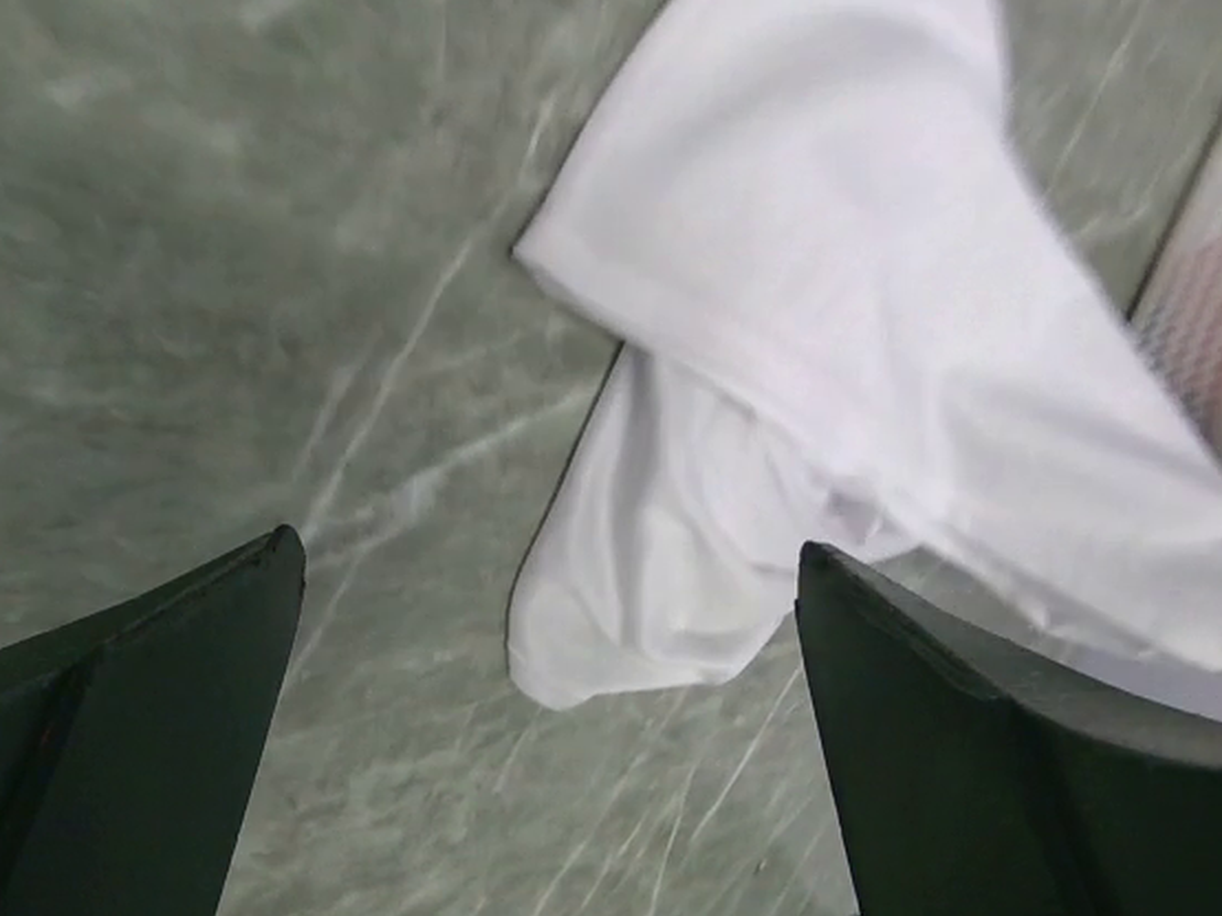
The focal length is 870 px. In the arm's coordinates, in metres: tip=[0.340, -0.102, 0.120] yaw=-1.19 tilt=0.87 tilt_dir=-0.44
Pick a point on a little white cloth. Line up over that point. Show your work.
Little white cloth: at (875, 362)
Spot straight below the gripper: (296, 418)
Offset right in the picture ≈ 0.201 m
Offset up in the picture ≈ -0.005 m, ignoring height (the point only appears above the landing spot because of the viewpoint)
Picture right, in the arm's axes = (cos(yaw), sin(yaw)) = (cos(-1.19), sin(-1.19)) = (0.372, -0.928)
Picture up, in the arm's axes = (-sin(yaw), cos(yaw)) = (0.928, 0.372)
Move = offset right · picture right + offset up · picture up = 0.201 · (0.372, -0.928) + (-0.005) · (0.928, 0.372) = (0.070, -0.188) m
Target = tip + move = (0.340, -0.102) + (0.070, -0.188) = (0.410, -0.290) m
Distance to move = √(0.070² + (-0.188)²) = 0.201 m
Lined up before moving (within 0.02 m)? 0.201 ≥ 0.02, so no
